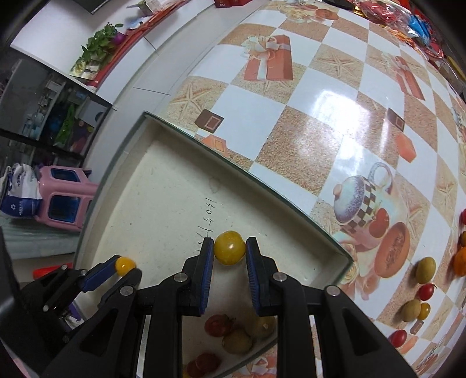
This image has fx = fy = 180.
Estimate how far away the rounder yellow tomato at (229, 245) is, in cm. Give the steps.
Physical size: about 2.5 cm
Edge pixels: (229, 230), (229, 265)
Size in the image = 265 - 230 = 35 px
Depth = focal length * physical size / size in the image = 180 * 2.5 / 35 = 12.9 cm
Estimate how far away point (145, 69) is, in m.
1.017
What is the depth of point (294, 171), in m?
0.140
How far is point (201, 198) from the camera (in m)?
0.151
